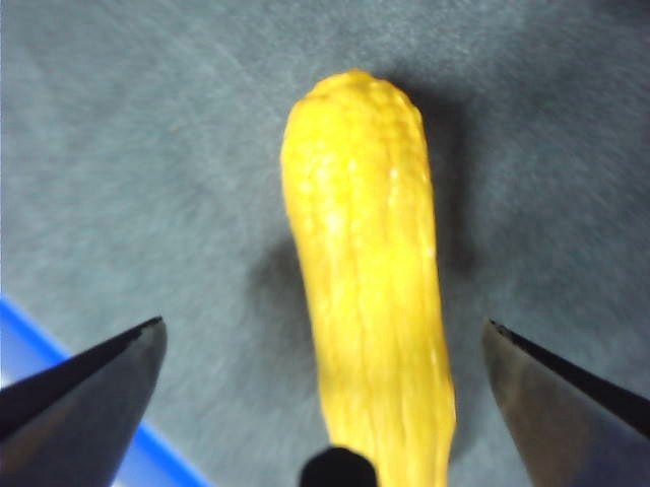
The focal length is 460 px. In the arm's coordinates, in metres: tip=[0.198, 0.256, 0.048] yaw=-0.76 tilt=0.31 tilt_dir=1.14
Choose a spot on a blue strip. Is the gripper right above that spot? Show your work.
Blue strip: pixel (164, 446)
Spot straight below the gripper: (336, 351)
Offset right in the image ≈ -0.069 m
Offset up in the image ≈ -0.055 m
Image right, in the arm's axes = (cos(yaw), sin(yaw)) = (cos(-0.76), sin(-0.76)) = (0.725, -0.689)
Image up, in the arm's axes = (-sin(yaw), cos(yaw)) = (0.689, 0.725)
Move = offset right × image right + offset up × image up = -0.069 × (0.725, -0.689) + (-0.055) × (0.689, 0.725) = (-0.088, 0.008) m
Goal = tip + move = (0.198, 0.256) + (-0.088, 0.008) = (0.110, 0.264) m
Distance to move = √((-0.088)² + 0.008²) = 0.088 m
Lined up (within 0.02 m)? 0.088 ≥ 0.02, so no
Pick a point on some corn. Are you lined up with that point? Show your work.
Corn: pixel (371, 275)
Spot straight below the gripper: (336, 351)
Offset right in the image ≈ 0.009 m
Offset up in the image ≈ 0.021 m
Image right, in the arm's axes = (cos(yaw), sin(yaw)) = (cos(-0.76), sin(-0.76)) = (0.725, -0.689)
Image up, in the arm's axes = (-sin(yaw), cos(yaw)) = (0.689, 0.725)
Move = offset right × image right + offset up × image up = 0.009 × (0.725, -0.689) + 0.021 × (0.689, 0.725) = (0.021, 0.009) m
Goal = tip + move = (0.198, 0.256) + (0.021, 0.009) = (0.219, 0.265) m
Distance to move = √(0.021² + 0.009²) = 0.023 m
Lined up (within 0.02 m)? 0.023 ≥ 0.02, so no
